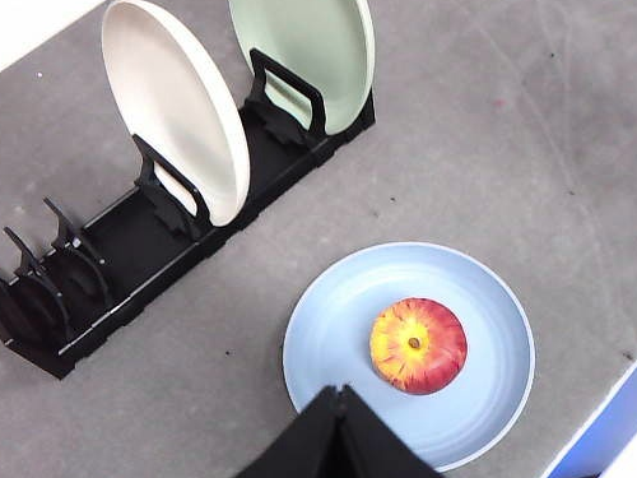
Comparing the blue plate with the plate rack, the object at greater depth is the plate rack.
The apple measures eight centimetres across.
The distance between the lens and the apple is forty-six centimetres.
